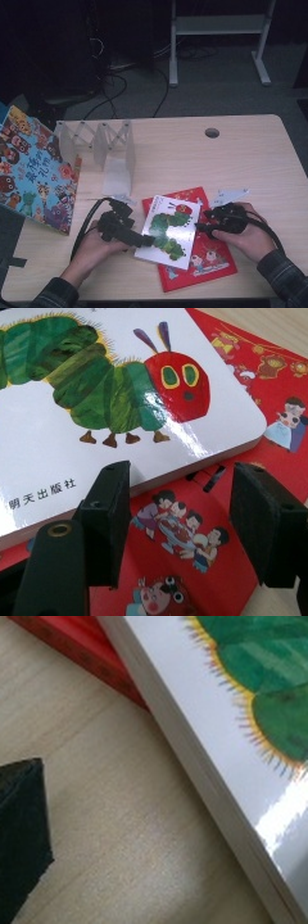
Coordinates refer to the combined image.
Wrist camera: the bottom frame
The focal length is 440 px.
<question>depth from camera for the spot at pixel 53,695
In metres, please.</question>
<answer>The depth is 0.115 m.</answer>
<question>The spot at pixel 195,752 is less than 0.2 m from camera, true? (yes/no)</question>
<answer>yes</answer>
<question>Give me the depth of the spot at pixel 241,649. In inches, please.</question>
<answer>Around 4.1 in.</answer>
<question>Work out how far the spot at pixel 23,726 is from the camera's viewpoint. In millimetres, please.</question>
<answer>It's roughly 111 mm from the lens.</answer>
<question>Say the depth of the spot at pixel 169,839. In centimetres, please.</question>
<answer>The depth is 11.3 cm.</answer>
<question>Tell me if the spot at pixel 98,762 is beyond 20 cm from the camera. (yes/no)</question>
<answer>no</answer>
